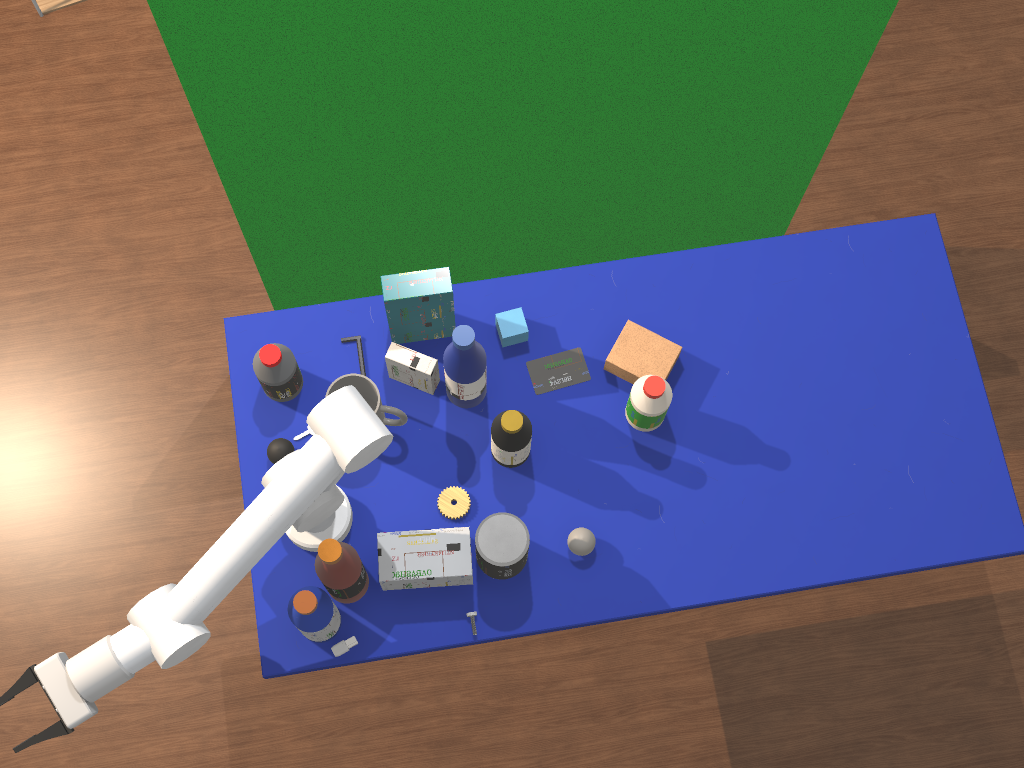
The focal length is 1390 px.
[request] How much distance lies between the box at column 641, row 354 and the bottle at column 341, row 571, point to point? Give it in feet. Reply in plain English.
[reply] They're about 2 ft apart.
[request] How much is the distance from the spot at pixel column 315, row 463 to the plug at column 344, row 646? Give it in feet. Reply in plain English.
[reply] Around 1 ft, point to point.
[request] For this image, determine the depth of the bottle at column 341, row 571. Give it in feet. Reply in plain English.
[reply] It's 6 ft away.
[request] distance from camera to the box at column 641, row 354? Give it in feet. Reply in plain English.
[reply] Its depth is about 7 ft.
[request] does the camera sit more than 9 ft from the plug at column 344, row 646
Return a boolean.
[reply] False
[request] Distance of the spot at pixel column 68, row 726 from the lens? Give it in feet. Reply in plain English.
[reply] It's roughly 6 ft from the lens.
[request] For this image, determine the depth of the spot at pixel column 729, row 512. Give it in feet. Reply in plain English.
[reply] Its depth is about 7 ft.
